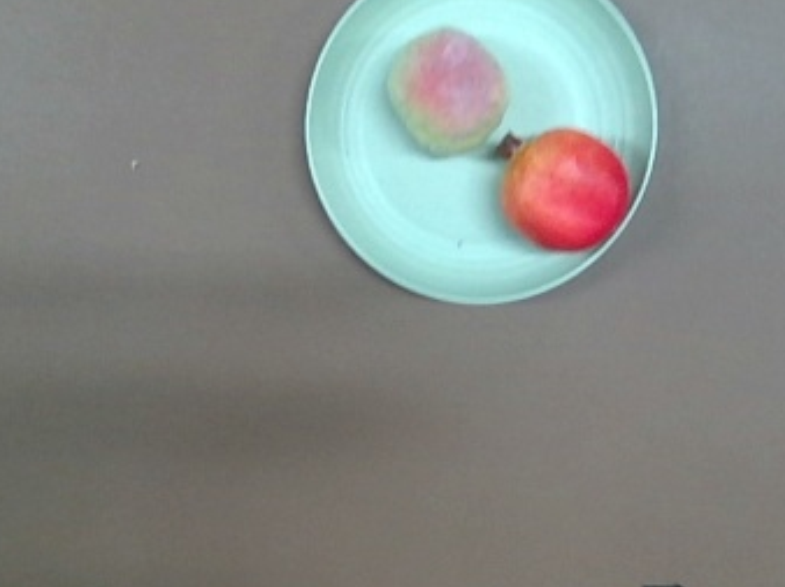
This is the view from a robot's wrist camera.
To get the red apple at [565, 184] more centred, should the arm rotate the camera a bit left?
no

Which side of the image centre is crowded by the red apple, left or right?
right

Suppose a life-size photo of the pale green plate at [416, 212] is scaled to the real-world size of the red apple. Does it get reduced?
yes

